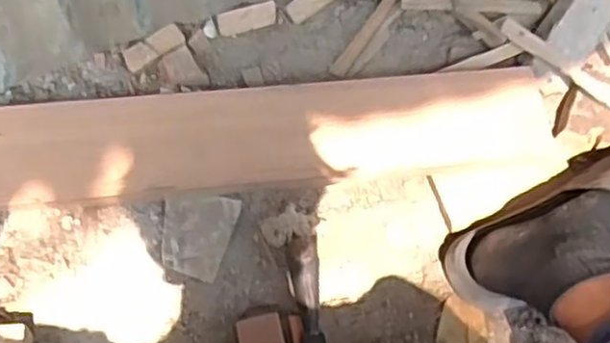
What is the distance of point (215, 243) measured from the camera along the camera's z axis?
0.68m

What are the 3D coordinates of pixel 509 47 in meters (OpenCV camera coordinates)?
(0.217, -0.131, 0.771)

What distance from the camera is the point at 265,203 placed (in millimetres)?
703

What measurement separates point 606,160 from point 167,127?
433mm

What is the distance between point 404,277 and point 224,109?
0.24m

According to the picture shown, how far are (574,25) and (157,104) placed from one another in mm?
452

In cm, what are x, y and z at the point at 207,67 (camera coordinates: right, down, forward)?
(-10.6, -11.2, 76.2)

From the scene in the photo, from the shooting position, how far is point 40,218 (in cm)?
66.3

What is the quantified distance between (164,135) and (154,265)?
126mm

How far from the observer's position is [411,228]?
720mm

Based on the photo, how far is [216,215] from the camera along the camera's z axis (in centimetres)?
68.7

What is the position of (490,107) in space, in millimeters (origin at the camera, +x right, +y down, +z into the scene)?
(191, -66, 748)

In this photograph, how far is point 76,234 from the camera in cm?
66.4

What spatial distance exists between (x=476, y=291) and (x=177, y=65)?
0.38m

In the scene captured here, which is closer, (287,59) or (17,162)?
(17,162)

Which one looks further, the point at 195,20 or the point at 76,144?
the point at 195,20

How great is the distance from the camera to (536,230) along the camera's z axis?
61.8 cm

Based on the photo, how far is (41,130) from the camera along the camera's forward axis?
665 mm

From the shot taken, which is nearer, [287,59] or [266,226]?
[266,226]

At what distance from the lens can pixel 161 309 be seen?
25.43 inches

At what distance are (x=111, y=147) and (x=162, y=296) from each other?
153 millimetres
